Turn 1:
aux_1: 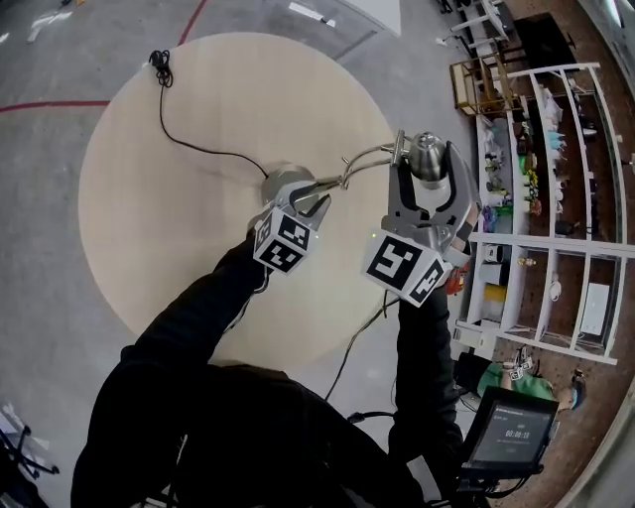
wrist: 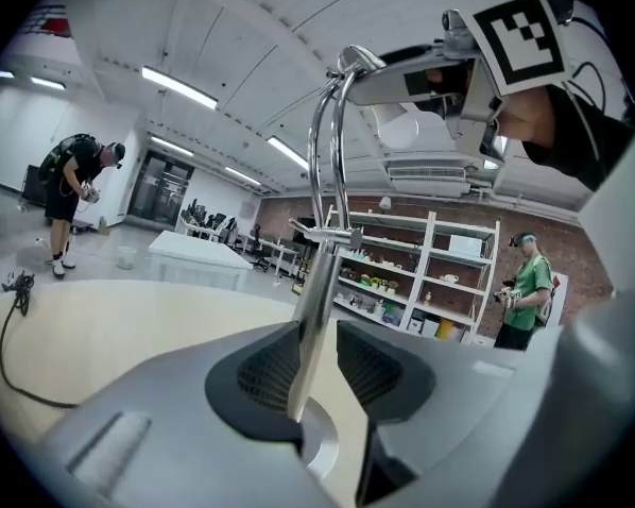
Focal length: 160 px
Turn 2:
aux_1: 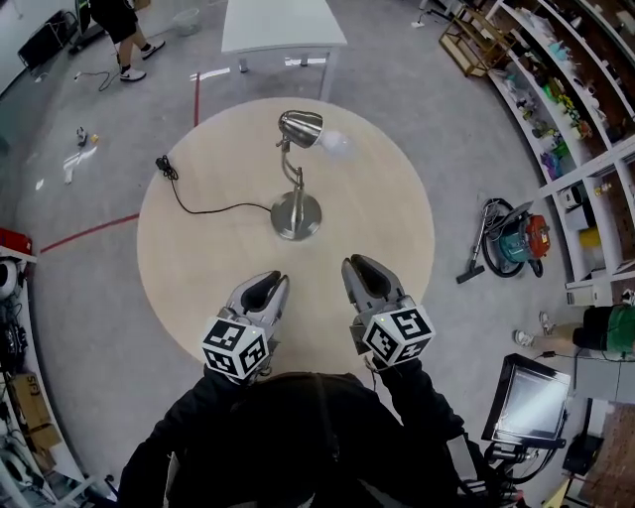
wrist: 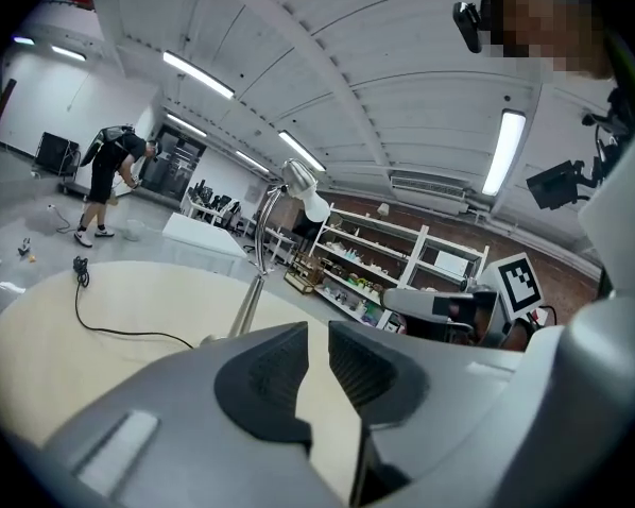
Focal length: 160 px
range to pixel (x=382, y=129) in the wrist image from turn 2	184 centimetres
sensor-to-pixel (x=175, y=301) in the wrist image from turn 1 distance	34 centimetres
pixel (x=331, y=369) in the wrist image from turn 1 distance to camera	31 centimetres
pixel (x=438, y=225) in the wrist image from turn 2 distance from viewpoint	270 centimetres
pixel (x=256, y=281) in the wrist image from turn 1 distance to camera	325 centimetres
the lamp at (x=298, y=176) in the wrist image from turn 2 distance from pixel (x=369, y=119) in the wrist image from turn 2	244 centimetres
